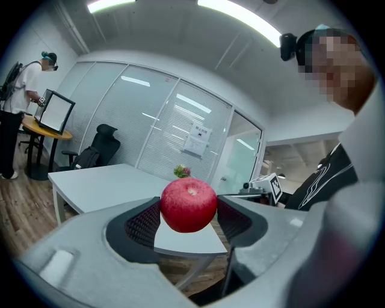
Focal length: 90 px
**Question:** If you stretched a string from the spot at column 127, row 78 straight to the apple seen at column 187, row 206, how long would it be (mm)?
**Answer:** My estimate is 2114 millimetres.

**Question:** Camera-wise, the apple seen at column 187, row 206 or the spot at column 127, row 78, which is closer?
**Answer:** Pretty sure it's the apple seen at column 187, row 206.

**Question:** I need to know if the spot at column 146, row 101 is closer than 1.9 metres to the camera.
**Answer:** yes

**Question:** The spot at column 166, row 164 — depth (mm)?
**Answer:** The camera is 1280 millimetres from the spot at column 166, row 164.

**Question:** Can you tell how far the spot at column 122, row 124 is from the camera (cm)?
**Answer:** About 114.9 centimetres.

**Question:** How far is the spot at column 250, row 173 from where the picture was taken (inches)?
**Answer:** Approximately 69.3 inches.

